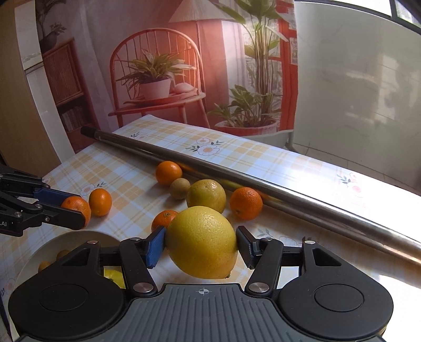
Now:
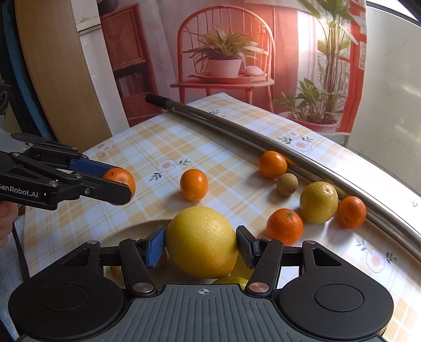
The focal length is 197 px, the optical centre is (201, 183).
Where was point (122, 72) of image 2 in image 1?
[64, 107]
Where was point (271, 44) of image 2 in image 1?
[198, 58]
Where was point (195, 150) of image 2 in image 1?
[110, 173]
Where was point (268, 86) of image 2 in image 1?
[200, 99]
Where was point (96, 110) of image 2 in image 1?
[47, 147]
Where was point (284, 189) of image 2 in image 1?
[175, 194]
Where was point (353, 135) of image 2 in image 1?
[297, 131]
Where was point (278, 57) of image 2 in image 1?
[206, 69]
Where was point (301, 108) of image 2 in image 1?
[236, 115]
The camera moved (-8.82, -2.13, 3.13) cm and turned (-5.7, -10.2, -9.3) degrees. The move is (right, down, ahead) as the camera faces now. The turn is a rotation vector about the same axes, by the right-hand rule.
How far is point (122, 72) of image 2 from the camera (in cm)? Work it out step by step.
In image 1: (64, 107)
Lens distortion: too large to triangulate
Estimated depth ≈ 76.3 cm
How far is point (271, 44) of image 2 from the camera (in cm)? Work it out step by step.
In image 1: (198, 58)
Lens distortion: too large to triangulate
Estimated depth ≈ 62.2 cm
